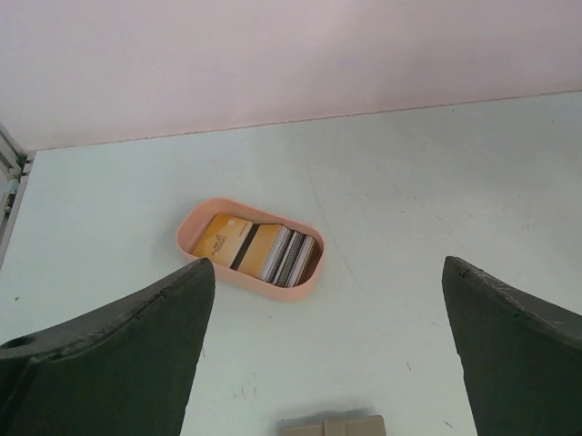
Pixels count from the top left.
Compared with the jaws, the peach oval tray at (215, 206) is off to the left.
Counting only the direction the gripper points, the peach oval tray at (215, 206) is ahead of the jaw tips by two hundred eighty-six millimetres.
